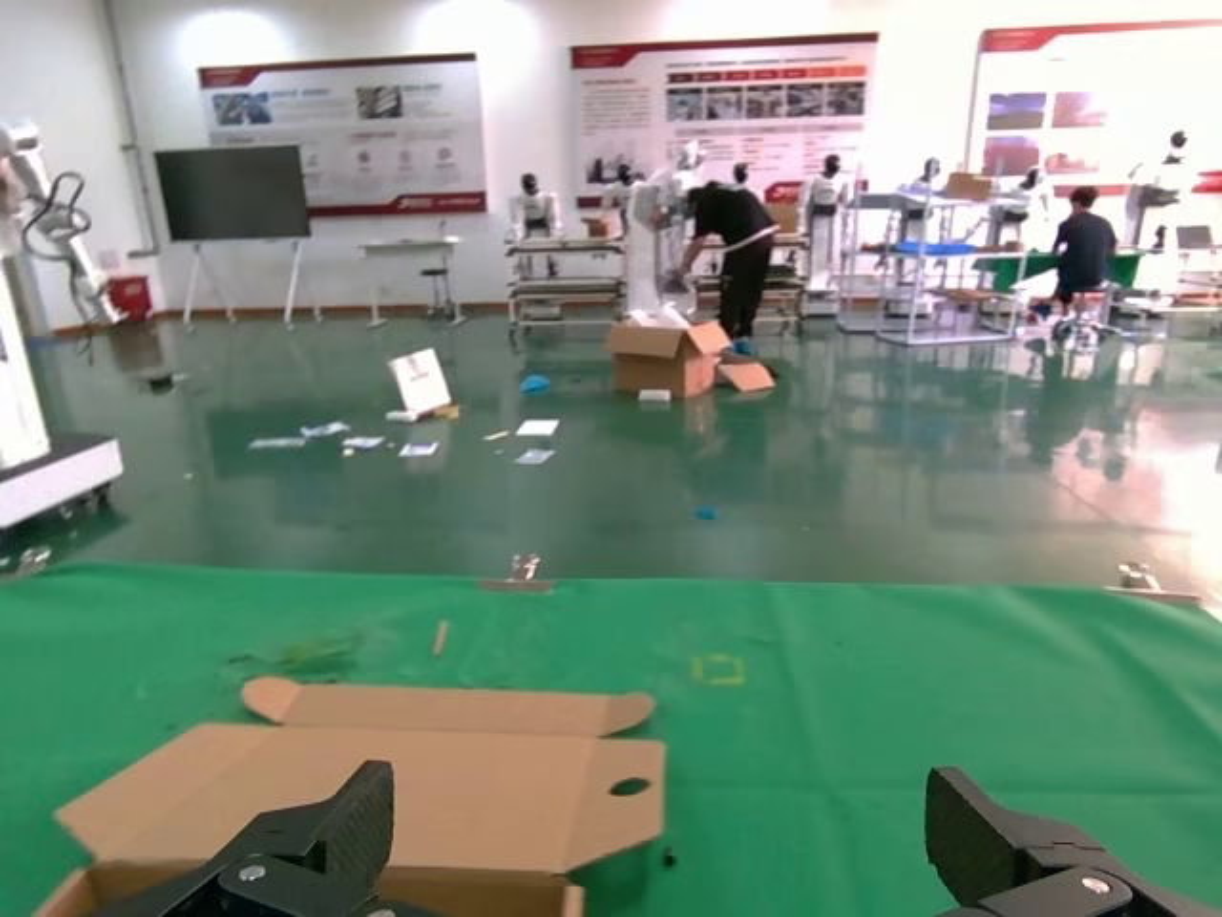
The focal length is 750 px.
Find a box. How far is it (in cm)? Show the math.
Position in the image: (516, 791)
Edge pixels: (81, 797), (661, 797)
Span in pixels = 661 - 81 = 580 px
Real span ≈ 32.1 cm
Depth = focal length * real span / span in pixels = 750 * 32.1 / 580 = 41.5 cm
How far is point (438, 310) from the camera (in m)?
6.713
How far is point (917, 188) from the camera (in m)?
5.591
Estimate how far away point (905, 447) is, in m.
3.656
